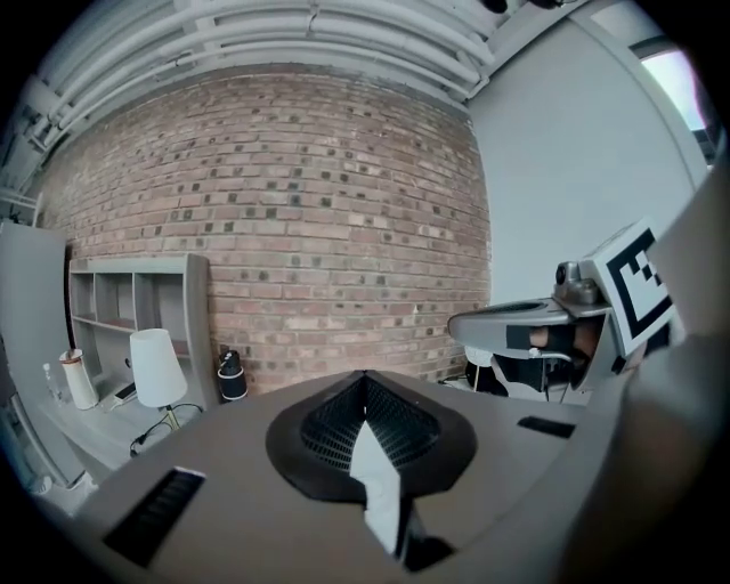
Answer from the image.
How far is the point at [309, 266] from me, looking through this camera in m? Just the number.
0.608
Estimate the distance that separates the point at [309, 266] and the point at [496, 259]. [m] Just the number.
0.984
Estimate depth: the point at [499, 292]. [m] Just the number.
0.816
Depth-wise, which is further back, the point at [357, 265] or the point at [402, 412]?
point at [357, 265]
